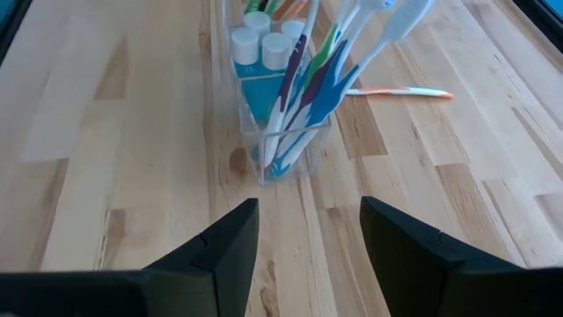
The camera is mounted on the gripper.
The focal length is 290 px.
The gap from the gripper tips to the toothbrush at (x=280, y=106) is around 13.3 centimeters.
